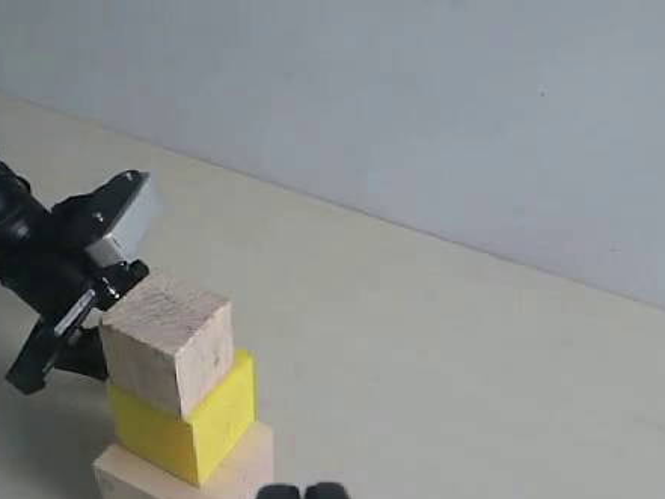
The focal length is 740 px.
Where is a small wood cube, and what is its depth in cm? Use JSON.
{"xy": [166, 335], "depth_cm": 37.0}
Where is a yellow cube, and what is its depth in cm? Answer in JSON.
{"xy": [186, 448], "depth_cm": 41.3}
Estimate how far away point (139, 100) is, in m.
0.85
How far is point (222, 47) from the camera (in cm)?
74.8
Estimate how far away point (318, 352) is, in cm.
63.5
